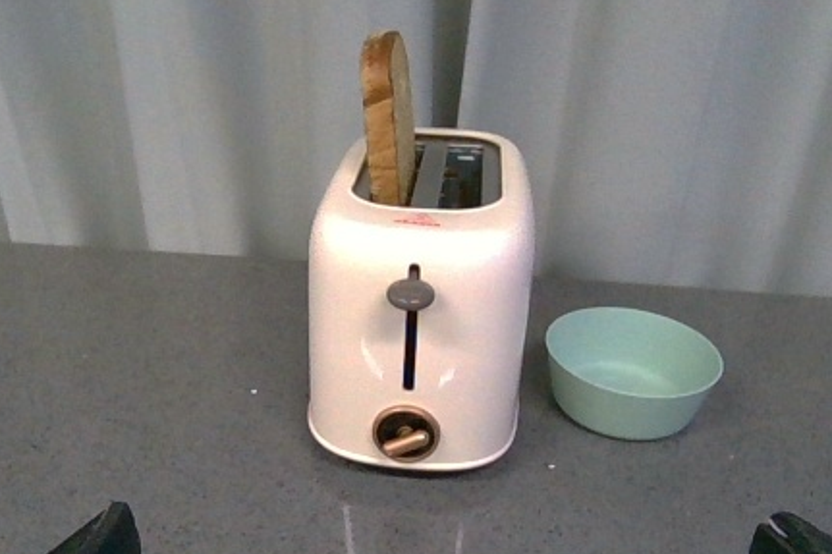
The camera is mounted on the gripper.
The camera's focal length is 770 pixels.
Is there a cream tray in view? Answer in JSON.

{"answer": false}

Point to a toaster. Answer in JSON.

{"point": [419, 317]}

